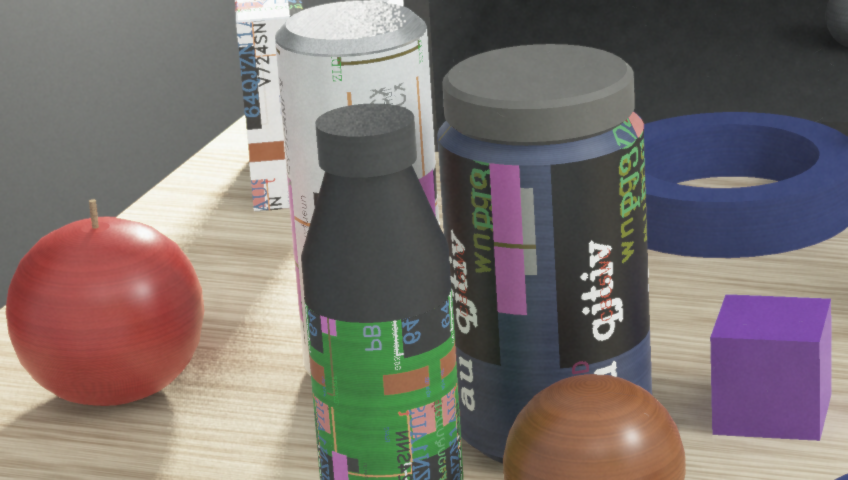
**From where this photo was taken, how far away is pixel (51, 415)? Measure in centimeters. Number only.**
92.4

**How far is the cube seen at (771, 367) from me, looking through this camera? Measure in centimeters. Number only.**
86.2

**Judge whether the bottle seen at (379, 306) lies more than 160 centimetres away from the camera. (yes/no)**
No

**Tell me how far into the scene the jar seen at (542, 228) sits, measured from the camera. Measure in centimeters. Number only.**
82.0

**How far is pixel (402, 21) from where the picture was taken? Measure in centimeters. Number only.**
88.8

